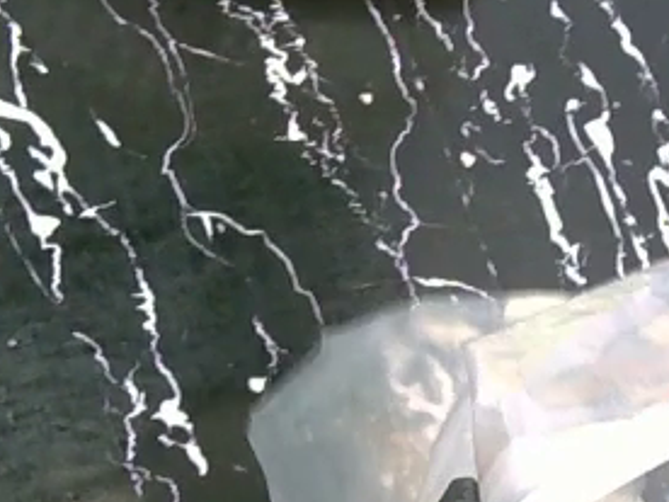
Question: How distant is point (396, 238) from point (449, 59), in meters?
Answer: 0.090 m

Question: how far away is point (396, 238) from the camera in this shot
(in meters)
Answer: 0.371 m

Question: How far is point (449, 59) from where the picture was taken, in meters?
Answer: 0.412 m

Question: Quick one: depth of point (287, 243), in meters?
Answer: 0.350 m

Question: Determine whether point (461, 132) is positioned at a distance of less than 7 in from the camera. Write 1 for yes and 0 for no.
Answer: 0

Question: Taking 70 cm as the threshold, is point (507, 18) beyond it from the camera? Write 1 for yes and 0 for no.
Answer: 0

